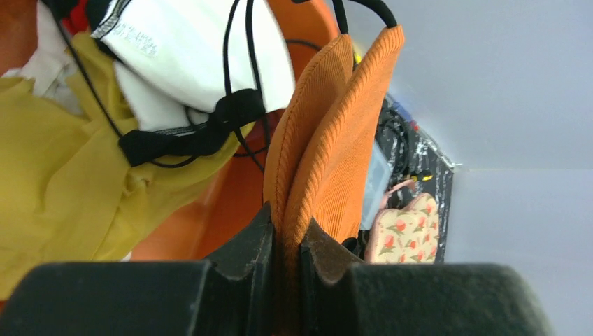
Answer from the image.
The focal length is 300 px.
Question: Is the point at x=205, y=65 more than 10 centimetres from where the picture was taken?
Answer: yes

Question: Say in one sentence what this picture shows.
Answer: A dark gripper holds up an orange ribbed fabric item with black straps, with a pile of clothes and other items behind it.

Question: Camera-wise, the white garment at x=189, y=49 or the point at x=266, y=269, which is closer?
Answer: the point at x=266, y=269

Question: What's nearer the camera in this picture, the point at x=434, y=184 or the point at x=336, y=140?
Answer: the point at x=336, y=140

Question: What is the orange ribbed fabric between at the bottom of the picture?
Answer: The gripper's two dark fingers

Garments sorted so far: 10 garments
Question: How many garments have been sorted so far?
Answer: 10 garments

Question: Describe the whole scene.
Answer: A black two-fingered gripper at the bottom of the view is pinching a piece of orange ribbed fabric with black straps. To the left, yellow and white fabrics with black straps lie in or against something orange. On the right there are patterned items, one of them pink, beside a plain pale grey surface.

